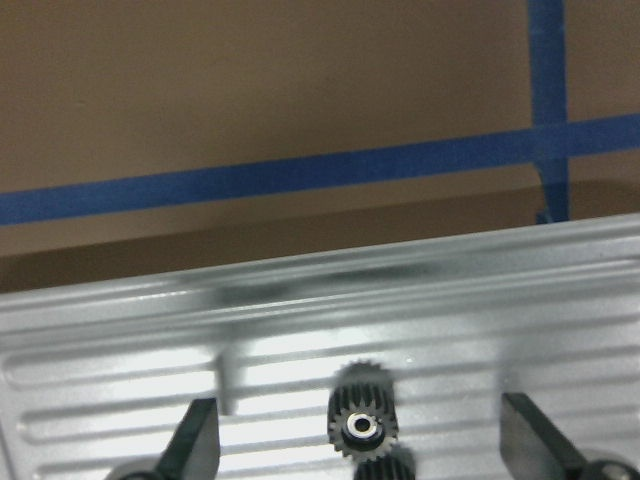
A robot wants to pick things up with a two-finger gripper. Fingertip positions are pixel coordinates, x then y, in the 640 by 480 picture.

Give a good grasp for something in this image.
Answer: [[292, 420], [430, 412]]

